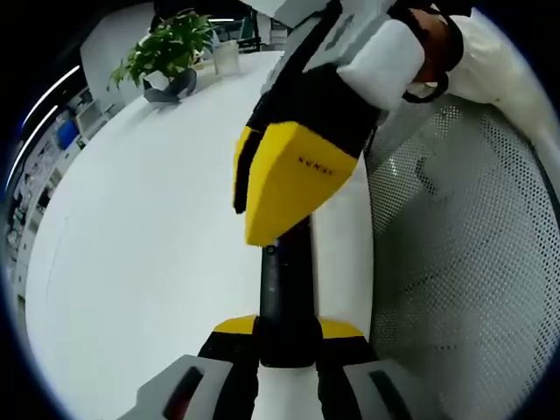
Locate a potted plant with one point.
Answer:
[166, 48]

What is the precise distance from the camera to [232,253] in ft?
0.50

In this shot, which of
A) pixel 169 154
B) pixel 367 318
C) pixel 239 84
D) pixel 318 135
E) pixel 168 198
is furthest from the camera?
pixel 239 84

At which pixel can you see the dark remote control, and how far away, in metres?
[284, 293], 0.118 metres

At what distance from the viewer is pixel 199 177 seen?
0.20 meters

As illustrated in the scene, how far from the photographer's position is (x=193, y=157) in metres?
0.22

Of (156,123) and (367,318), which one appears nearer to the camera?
(367,318)

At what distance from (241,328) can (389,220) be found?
16.6 cm

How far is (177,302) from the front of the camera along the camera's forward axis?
0.13 meters

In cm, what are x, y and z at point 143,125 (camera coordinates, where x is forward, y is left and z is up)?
(31.8, 37.6, 25.4)

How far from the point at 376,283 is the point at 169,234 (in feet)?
0.68

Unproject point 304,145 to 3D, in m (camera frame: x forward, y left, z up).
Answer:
(0.051, -0.005, 0.023)

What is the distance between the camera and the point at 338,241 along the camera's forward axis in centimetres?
15.8

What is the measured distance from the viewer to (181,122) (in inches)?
11.37

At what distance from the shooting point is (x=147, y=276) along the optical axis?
139 millimetres

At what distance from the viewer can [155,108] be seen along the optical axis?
1.245 ft

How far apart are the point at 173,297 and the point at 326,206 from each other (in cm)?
16.6

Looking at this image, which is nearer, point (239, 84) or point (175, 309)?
point (175, 309)

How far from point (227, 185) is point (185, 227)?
0.208ft
